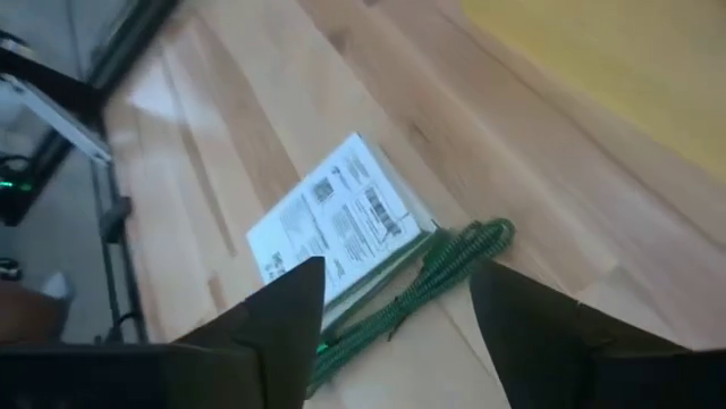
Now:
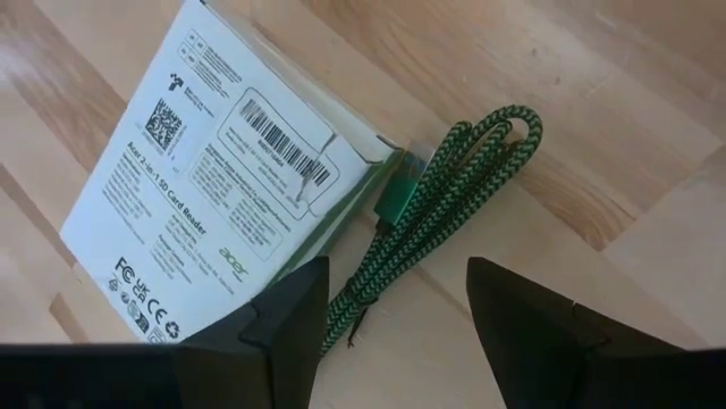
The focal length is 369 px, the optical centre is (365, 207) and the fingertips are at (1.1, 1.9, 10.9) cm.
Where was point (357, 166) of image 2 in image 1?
[416, 231]
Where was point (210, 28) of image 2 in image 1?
[360, 150]
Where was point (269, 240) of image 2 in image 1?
[362, 259]
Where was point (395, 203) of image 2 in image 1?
[432, 257]
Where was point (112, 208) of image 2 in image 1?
[282, 226]
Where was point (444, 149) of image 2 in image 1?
[464, 233]
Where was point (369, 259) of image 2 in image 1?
[412, 287]
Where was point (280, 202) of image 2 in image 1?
[373, 240]
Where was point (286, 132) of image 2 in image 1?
[384, 206]
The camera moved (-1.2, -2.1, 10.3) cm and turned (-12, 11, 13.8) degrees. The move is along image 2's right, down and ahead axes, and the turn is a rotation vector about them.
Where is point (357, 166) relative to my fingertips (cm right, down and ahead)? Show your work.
In image 1: (416, 231)
Lens distortion: small
With the camera's turn undone = (416, 231) rotated by (12, -11, -13.8) degrees = (340, 150)
Shift in x = 340 - 357 = -17 px
Pixels from centre = 340 - 365 = -25 px
Depth = (focal length * move right - pixels from centre * move ahead) / shift = (369 * (-1.2) - (-25) * 10.3) / (-17) = (-442.8 - (-257.5)) / (-17) = -185.3 / (-17) = 10.9 cm
Right of the camera = (x - centre x) * depth / focal length = (357 - 365) * 10.9 / 369 = -0.2 cm
Down from the camera = (y - centre y) * depth / focal length = (166 - 207) * 10.9 / 369 = -1.2 cm
Offset = (right, down, depth) - fingertips = (-0.2, -1.2, 10.9) - (1.1, 1.9, 10.9) = (-1.3, -3.1, 0.0) cm
Between the fingers? no
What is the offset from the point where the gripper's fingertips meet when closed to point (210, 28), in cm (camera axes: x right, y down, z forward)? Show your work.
In image 1: (360, 150)
Lens distortion: small
With the camera's turn undone = (360, 150) rotated by (12, -11, -13.8) degrees = (262, 77)
Shift in x = 262 - 210 = 52 px
Pixels from centre = 262 - 365 = -103 px
Depth = (focal length * move right - pixels from centre * move ahead) / shift = (369 * (-1.2) - (-103) * 10.3) / 52 = (-442.8 - (-1060.9)) / 52 = 618.1 / 52 = 11.9 cm
Right of the camera = (x - centre x) * depth / focal length = (210 - 365) * 11.9 / 369 = -5.0 cm
Down from the camera = (y - centre y) * depth / focal length = (28 - 207) * 11.9 / 369 = -5.8 cm
Offset = (right, down, depth) - fingertips = (-5.0, -5.8, 11.9) - (1.1, 1.9, 10.9) = (-6.1, -7.7, 1.0) cm
Between the fingers? no
